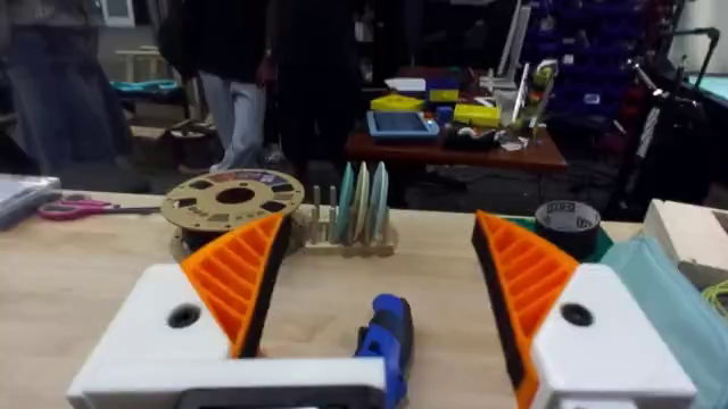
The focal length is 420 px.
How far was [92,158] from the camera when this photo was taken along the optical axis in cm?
253.0

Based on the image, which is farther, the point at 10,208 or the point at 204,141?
the point at 204,141

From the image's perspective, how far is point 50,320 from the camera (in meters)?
0.47

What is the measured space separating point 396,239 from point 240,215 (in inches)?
8.96

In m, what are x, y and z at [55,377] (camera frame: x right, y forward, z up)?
(-0.302, 0.399, -0.173)

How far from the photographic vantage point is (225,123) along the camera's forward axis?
2.21 meters

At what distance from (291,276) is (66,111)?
2489mm

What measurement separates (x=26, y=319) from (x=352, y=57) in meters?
1.50

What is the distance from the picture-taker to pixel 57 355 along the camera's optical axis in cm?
42.3

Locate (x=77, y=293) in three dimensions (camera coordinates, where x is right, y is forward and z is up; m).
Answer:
(-0.355, 0.506, -0.116)

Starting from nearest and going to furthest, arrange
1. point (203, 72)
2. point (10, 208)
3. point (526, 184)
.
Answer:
point (10, 208), point (203, 72), point (526, 184)

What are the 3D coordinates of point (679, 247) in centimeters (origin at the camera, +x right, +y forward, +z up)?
(39.9, 53.3, -6.3)

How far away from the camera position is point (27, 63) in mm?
2152

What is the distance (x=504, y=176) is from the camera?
2.99 m

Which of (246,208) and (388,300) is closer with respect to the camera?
(388,300)

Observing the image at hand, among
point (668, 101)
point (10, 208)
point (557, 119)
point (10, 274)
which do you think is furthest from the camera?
point (557, 119)

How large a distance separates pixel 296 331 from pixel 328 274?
10.6cm

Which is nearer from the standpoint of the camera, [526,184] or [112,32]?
[526,184]

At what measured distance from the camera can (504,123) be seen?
1.50m

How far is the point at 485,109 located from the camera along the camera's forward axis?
1.58 meters

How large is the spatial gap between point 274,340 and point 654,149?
1.72 meters

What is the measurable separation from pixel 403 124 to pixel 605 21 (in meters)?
2.76

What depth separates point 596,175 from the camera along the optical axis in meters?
3.00
